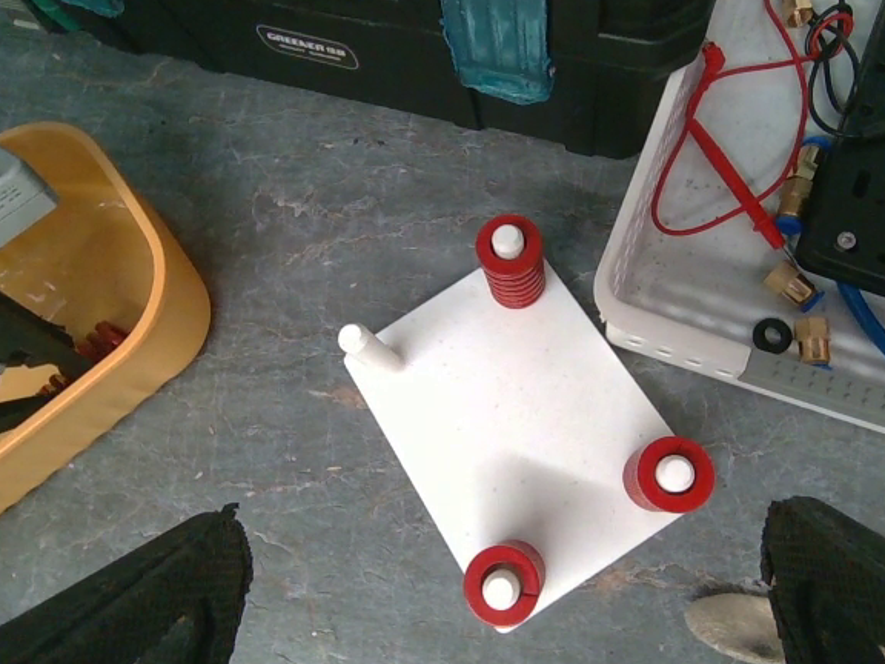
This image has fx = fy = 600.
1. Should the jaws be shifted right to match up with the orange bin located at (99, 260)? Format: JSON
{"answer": false}
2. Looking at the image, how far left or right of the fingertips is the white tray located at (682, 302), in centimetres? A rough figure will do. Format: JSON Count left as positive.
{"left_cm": -10}
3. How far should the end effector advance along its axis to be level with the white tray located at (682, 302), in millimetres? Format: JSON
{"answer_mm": 218}
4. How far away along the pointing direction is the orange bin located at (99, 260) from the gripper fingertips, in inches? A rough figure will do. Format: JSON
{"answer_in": 11}
